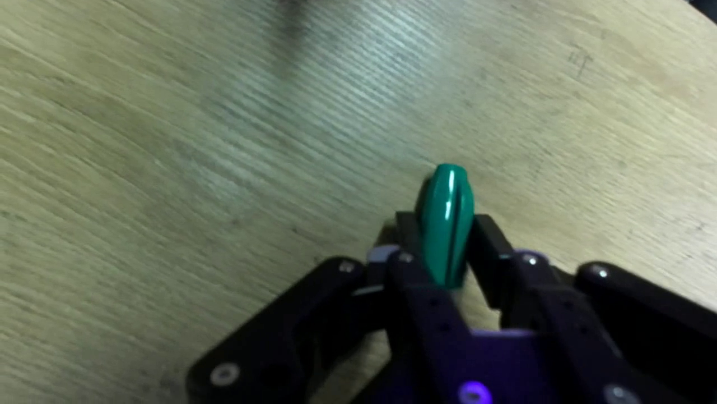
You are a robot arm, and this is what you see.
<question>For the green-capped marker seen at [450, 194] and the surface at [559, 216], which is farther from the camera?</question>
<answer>The surface at [559, 216].</answer>
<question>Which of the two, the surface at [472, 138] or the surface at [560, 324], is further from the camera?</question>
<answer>The surface at [472, 138].</answer>
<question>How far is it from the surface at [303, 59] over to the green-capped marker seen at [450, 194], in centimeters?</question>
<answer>8.8 centimetres.</answer>
